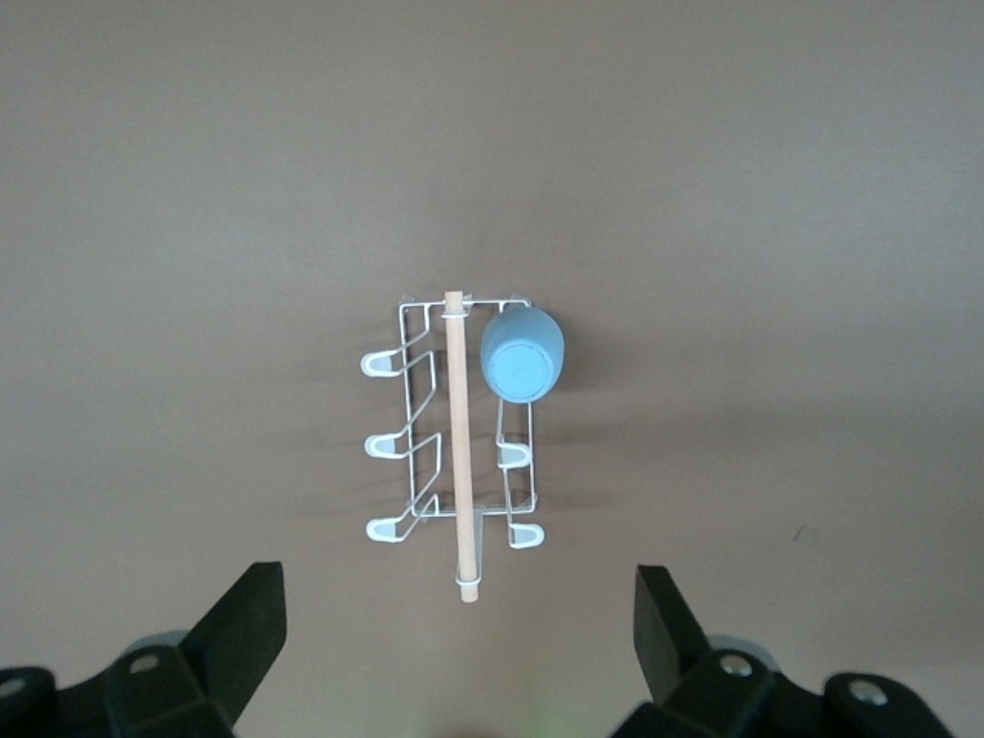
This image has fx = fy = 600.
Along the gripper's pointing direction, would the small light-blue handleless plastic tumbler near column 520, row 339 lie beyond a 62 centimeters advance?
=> no
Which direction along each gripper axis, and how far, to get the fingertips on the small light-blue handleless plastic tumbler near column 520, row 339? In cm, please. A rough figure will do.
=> Shift 3 centimeters right, 6 centimeters up and 31 centimeters forward.
